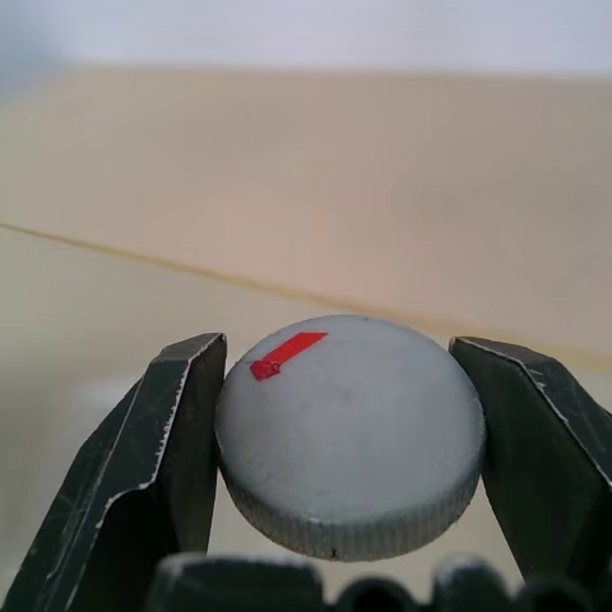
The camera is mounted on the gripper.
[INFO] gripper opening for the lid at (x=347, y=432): 0.043 metres
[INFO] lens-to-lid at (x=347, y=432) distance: 0.078 metres
